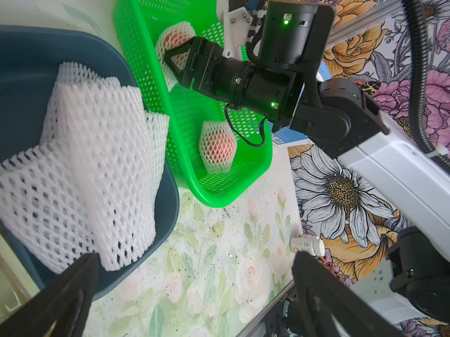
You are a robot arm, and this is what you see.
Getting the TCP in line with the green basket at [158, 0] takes 7.2 cm to the left and 15.0 cm up.
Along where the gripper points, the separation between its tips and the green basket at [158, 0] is 39.2 cm.
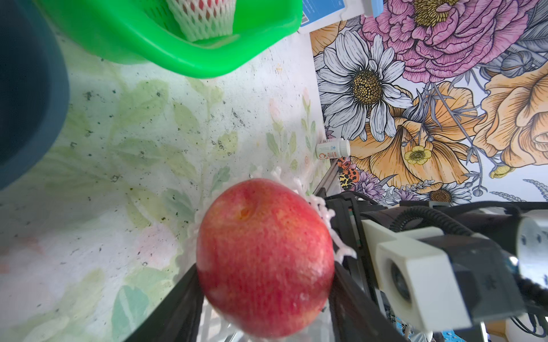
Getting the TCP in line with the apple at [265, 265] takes 0.1 cm to the left and 2.5 cm up.
